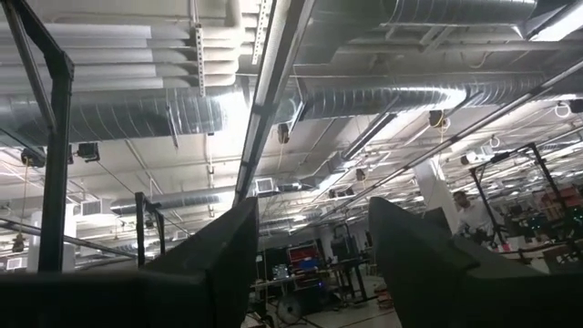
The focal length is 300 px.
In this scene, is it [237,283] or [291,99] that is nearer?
[237,283]

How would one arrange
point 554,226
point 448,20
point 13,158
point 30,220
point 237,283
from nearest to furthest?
point 237,283 → point 448,20 → point 13,158 → point 554,226 → point 30,220

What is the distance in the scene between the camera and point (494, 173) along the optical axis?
3.966 metres

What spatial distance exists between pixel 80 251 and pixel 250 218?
4.735 m

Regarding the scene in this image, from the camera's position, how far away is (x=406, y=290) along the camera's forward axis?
0.081 meters

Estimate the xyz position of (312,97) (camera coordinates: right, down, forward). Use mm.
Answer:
(192, -565, 2612)

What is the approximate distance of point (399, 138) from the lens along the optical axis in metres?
4.545

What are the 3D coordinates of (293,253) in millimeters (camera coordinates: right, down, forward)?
(41, 1500, 4785)

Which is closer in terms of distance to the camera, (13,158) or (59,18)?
(59,18)

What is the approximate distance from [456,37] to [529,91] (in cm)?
137.5

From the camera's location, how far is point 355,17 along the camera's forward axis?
2040 millimetres

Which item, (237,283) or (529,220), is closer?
(237,283)

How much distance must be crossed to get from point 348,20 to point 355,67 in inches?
32.39

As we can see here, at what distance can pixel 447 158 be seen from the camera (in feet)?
15.564

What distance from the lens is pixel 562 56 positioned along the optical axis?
3335 millimetres

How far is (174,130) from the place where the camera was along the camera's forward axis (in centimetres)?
239.2

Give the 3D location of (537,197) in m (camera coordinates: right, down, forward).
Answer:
(2.927, 0.424, 3.445)

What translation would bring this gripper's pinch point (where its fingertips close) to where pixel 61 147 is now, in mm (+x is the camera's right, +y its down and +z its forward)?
(-558, -53, 583)

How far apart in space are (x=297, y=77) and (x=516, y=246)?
2918mm

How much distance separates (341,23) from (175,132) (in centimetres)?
153.9

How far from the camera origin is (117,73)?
2.044 metres

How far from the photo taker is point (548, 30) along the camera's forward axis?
2636mm

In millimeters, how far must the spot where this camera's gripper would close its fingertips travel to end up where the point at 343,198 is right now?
5071

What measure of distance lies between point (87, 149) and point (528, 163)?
16.424ft

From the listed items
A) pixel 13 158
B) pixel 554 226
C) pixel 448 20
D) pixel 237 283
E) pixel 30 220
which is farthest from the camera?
pixel 30 220

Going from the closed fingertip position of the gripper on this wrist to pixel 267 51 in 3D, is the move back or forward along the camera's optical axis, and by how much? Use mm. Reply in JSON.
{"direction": "forward", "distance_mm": 1580}

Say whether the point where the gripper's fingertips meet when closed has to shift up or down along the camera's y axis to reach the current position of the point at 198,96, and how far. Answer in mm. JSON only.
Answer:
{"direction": "up", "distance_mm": 520}
